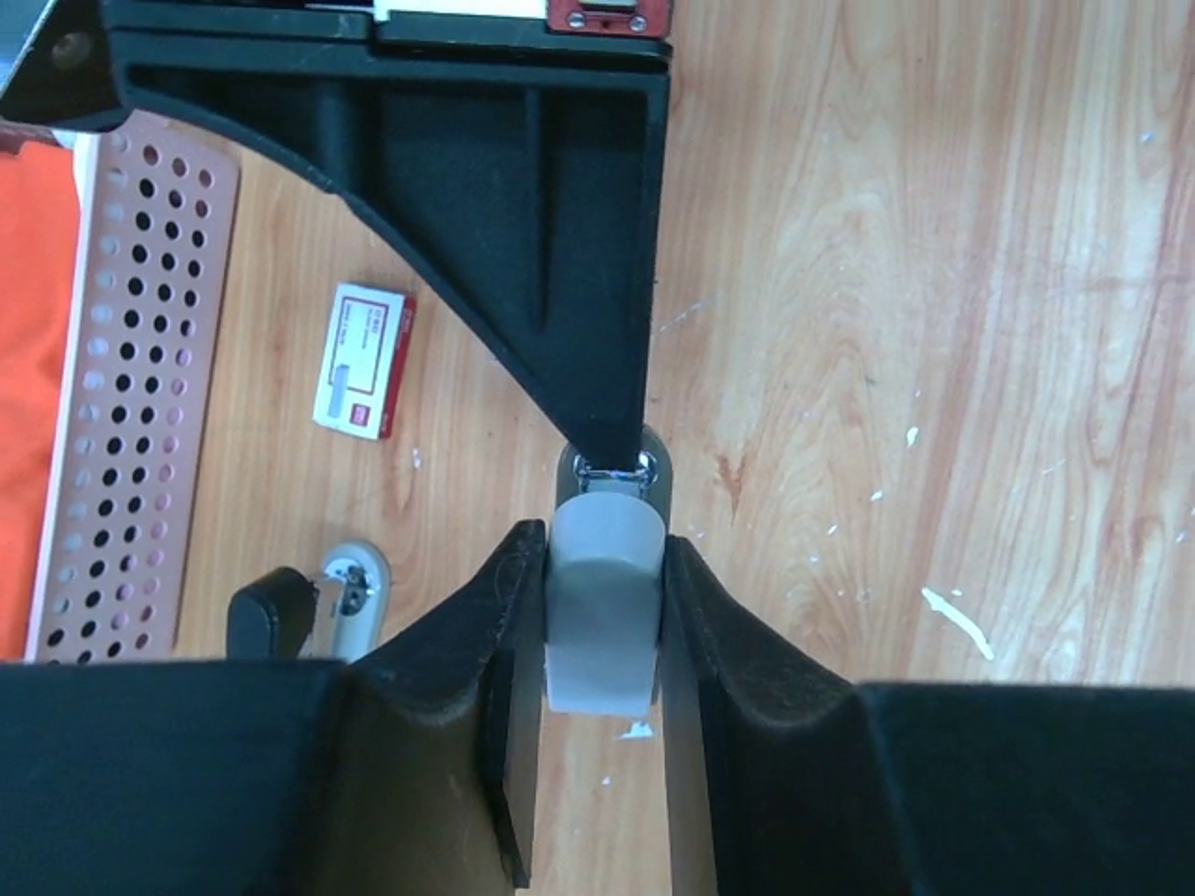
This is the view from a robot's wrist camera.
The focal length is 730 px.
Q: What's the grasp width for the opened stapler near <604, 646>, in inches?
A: To fit around the opened stapler near <604, 646>, the fingers should spread 0.7 inches.
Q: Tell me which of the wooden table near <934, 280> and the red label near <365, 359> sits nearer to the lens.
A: Out of the wooden table near <934, 280> and the red label near <365, 359>, closest to the camera is the wooden table.
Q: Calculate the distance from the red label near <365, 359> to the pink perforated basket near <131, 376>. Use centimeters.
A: As the crow flies, the red label near <365, 359> to the pink perforated basket near <131, 376> is 10.9 centimeters.
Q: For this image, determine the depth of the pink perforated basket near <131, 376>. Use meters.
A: Measured from the camera, the pink perforated basket near <131, 376> is 0.337 meters away.
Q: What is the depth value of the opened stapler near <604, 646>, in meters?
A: The camera sees the opened stapler near <604, 646> at a depth of 0.128 meters.
